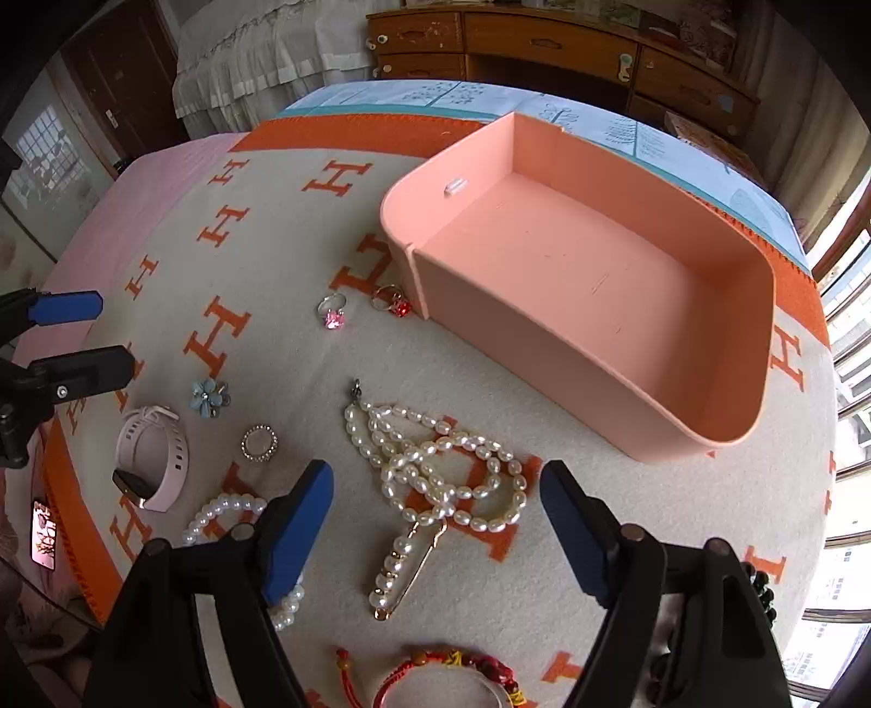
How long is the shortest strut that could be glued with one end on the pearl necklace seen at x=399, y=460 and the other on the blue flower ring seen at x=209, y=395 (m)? 0.07
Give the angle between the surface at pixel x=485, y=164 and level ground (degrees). 89
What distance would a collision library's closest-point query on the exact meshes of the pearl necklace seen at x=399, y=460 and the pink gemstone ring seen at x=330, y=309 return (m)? 0.03
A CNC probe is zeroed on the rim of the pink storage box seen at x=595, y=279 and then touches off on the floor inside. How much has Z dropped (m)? 0.04
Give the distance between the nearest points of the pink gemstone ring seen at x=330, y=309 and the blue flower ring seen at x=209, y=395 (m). 0.06
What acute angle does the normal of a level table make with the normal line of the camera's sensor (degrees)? 26
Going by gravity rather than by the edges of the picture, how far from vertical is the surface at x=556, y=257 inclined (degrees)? 89
